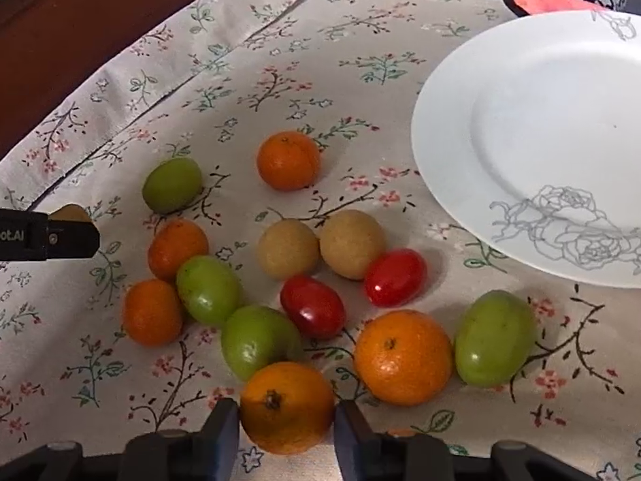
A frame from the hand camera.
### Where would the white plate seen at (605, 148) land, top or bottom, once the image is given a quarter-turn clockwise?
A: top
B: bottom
B

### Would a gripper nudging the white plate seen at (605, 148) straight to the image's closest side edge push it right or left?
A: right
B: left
A

